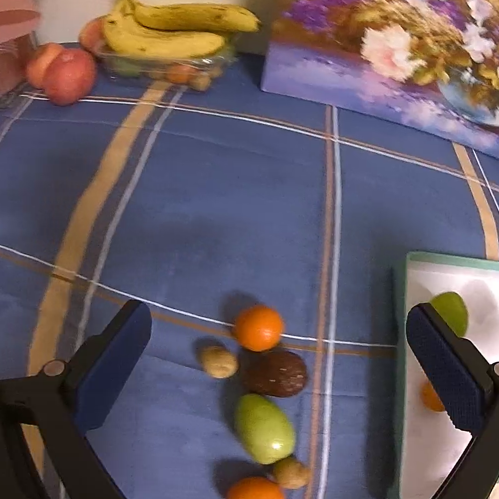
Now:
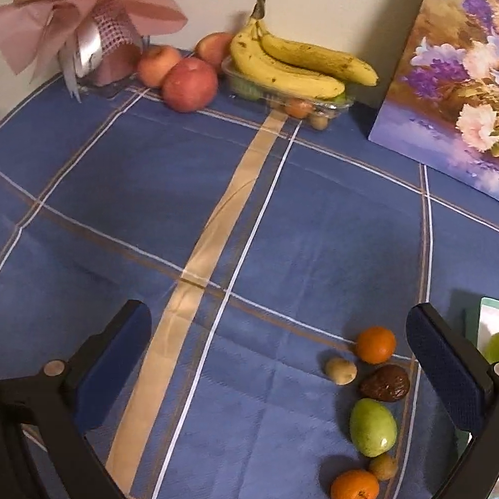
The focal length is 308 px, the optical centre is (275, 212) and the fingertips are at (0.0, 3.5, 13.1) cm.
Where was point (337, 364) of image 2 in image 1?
[207, 355]
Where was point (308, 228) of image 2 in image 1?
[181, 199]
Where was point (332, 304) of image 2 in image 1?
[209, 282]
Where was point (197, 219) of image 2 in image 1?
[66, 211]
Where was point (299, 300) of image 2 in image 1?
[169, 282]
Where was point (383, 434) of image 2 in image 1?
[272, 437]
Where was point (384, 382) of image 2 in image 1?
[273, 373]
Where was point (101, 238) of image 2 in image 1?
out of view
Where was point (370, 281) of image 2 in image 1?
[256, 249]
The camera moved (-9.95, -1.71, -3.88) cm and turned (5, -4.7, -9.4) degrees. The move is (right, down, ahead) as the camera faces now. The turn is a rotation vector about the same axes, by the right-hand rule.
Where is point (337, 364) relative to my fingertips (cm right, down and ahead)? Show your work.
In image 1: (207, 355)
Lens distortion: too large to triangulate
Depth: about 23.1 cm
Right of the camera: about 5.1 cm
Down from the camera: about 12.7 cm
From the fingertips = (right, down, depth) - fingertips = (5.1, 12.7, 23.1) - (0.0, 3.5, 13.1) = (5.1, 9.2, 10.0) cm
If I closed now, would that point be between the fingertips? no
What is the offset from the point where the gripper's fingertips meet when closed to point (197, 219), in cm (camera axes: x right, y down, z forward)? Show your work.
In image 1: (66, 211)
Lens distortion: too large to triangulate
Depth: about 30.2 cm
Right of the camera: about -7.8 cm
Down from the camera: about 0.8 cm
From the fingertips = (right, down, depth) - fingertips = (-7.8, 0.8, 30.2) - (0.0, 3.5, 13.1) = (-7.8, -2.7, 17.1) cm
If I closed now, would that point be between the fingertips? no
